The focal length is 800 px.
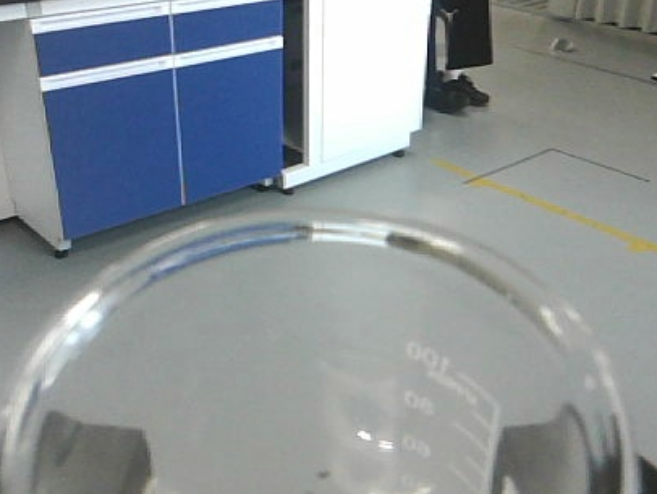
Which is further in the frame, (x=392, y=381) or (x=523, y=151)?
(x=523, y=151)

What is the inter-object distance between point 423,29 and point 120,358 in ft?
9.71

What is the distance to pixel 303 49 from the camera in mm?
2619

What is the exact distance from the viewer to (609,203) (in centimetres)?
278.4

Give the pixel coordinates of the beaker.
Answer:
(309, 442)

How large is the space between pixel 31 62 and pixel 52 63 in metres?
0.05

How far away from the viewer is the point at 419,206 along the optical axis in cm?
272.8

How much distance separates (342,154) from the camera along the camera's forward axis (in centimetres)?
288.4

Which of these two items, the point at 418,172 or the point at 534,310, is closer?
the point at 534,310

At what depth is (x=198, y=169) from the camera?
8.078ft

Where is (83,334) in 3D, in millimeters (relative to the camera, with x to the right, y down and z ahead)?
(-31, 11, 100)

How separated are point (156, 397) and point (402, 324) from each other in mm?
35

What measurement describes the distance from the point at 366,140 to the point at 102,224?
1.07 metres

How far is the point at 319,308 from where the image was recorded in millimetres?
118

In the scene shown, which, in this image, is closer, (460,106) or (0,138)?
(0,138)

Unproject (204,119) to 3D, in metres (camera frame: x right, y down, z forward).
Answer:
(-0.371, -0.384, 2.413)

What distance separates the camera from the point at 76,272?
223.5 centimetres

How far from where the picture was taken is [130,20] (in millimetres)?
2134
